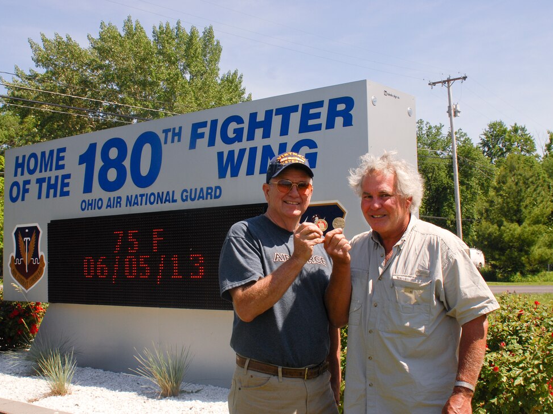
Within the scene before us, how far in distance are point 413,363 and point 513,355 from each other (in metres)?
1.78

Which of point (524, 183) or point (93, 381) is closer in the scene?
point (93, 381)

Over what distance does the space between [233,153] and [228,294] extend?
4.03 m

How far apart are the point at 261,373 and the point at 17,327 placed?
8.11 m

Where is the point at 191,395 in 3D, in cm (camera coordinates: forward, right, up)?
(632, -100, -222)

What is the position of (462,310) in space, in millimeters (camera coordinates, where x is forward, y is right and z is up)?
(2370, 827, -461)

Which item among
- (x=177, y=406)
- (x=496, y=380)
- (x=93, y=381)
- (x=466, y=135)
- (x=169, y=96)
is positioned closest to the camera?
(x=496, y=380)

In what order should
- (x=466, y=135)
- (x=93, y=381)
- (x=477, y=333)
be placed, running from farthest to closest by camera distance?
(x=466, y=135) > (x=93, y=381) > (x=477, y=333)

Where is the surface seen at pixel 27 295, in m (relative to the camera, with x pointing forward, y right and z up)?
(8.68, -4.00, -1.43)

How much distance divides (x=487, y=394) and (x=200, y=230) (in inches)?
145

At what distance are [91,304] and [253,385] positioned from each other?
5.37 m

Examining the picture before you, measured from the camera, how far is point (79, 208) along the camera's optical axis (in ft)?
26.8

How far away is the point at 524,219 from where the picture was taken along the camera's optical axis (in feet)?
107

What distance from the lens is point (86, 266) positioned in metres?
7.50

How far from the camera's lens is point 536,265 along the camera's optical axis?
105 ft

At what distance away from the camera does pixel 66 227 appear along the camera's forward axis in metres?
7.86

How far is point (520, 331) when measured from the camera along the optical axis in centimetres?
407

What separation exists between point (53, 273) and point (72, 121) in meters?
25.9

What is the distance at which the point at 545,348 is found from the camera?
388 cm

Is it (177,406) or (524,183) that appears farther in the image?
(524,183)

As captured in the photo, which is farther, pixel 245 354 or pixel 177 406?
pixel 177 406

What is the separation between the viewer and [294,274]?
8.19 feet

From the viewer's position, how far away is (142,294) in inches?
270
